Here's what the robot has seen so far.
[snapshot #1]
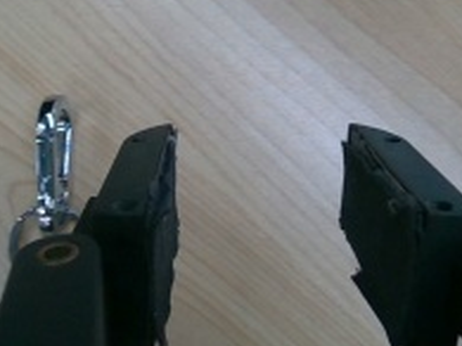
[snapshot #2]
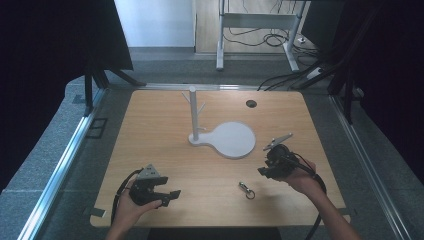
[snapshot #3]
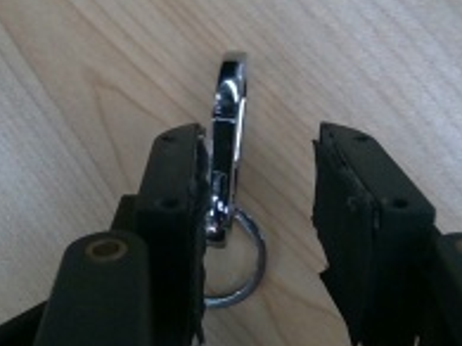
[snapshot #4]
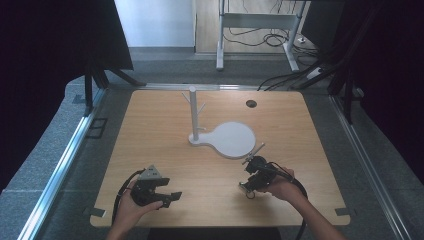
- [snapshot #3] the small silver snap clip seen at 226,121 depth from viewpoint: 9.7 cm
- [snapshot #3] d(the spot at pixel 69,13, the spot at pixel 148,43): 2.4 cm
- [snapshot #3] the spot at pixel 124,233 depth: 7.4 cm
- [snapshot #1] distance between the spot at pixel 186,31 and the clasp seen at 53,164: 7.1 cm
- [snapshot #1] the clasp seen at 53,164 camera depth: 17.0 cm
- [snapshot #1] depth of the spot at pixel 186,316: 18.2 cm
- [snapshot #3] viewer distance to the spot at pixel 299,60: 13.6 cm
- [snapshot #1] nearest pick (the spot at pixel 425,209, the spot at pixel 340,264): the spot at pixel 425,209
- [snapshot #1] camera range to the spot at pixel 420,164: 8.6 cm
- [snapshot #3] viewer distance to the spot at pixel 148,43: 13.9 cm
